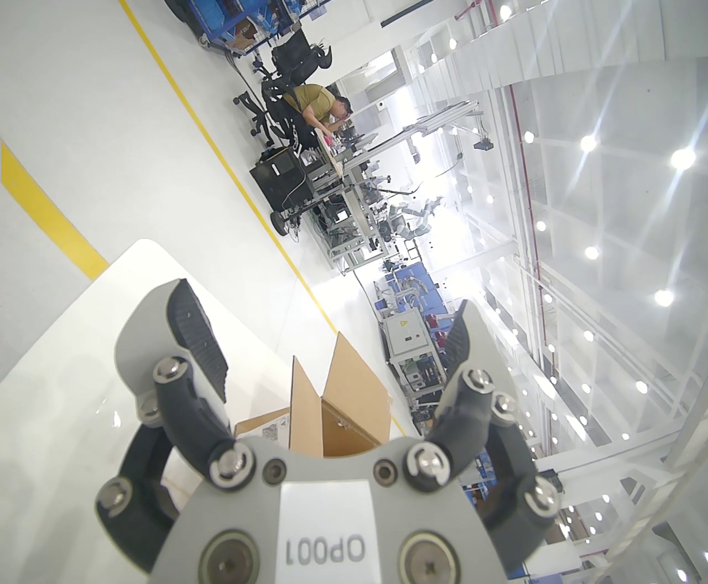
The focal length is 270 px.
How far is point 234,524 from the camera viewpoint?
6.0 centimetres

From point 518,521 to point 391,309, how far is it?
18.342 feet

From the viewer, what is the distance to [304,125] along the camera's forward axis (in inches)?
112.50

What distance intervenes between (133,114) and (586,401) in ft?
28.103

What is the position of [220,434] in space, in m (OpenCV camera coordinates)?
(-0.035, 0.044, 0.078)

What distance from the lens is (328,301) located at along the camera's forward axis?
342.9cm

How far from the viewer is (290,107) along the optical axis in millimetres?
2803

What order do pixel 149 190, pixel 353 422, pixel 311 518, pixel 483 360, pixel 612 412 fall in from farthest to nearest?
pixel 612 412
pixel 149 190
pixel 353 422
pixel 483 360
pixel 311 518

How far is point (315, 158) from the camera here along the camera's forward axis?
11.479 ft

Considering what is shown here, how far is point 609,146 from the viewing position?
10.761 ft

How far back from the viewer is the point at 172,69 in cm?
203.6

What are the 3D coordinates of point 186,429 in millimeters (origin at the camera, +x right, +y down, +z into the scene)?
(-44, 41, 75)

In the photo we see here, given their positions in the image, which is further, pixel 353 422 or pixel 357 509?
pixel 353 422

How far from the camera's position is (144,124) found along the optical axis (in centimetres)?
149.8

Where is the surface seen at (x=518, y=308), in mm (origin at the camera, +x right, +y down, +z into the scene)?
(4715, 553, 6724)

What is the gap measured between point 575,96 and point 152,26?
205.23 inches

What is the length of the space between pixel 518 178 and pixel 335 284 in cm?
445.6

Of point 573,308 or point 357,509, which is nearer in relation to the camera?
point 357,509

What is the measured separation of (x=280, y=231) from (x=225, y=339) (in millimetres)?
2409

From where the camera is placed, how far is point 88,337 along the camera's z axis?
12.38 inches

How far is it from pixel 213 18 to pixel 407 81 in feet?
15.147

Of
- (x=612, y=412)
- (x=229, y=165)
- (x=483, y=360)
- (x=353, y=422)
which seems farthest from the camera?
(x=612, y=412)

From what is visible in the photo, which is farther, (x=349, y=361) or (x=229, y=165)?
(x=229, y=165)
